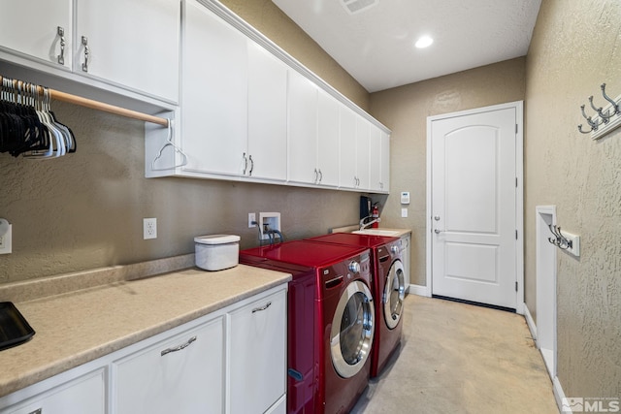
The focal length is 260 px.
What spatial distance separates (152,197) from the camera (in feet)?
4.75

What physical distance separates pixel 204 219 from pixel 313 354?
1.03m

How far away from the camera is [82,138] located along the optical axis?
1.19 meters

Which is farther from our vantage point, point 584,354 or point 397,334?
point 397,334

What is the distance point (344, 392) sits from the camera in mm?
1516

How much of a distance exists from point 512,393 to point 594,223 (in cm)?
134

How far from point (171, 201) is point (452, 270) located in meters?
3.37

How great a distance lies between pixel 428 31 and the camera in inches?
100

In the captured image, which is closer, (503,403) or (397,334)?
(503,403)

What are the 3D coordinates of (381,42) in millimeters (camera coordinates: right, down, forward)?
(739, -1710, 2727)

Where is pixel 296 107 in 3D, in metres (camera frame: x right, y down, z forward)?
(-0.11, -0.77, 2.03)

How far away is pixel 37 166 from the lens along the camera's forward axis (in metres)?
1.07

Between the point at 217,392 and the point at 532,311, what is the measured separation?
304 cm

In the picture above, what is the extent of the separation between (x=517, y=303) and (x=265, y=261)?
313cm

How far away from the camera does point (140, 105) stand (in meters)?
1.23

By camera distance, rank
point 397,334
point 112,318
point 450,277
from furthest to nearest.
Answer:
point 450,277, point 397,334, point 112,318

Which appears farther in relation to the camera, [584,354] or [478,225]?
[478,225]

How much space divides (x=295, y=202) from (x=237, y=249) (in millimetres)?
1010

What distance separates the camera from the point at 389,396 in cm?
177

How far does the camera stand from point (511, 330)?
2.64 metres

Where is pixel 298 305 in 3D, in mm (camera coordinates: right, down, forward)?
(-64, 523, 1390)

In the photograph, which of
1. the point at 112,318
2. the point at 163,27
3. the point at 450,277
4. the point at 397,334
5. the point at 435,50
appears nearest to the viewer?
the point at 112,318

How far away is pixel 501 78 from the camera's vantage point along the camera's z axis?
3.13 m
